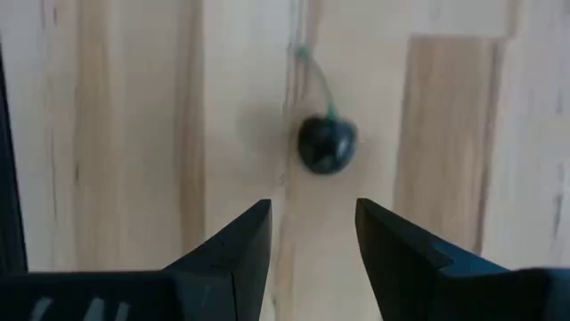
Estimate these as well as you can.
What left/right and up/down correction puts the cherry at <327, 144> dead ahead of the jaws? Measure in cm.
0.4 right, 2.3 up

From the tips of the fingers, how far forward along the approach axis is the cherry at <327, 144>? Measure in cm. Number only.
1.3

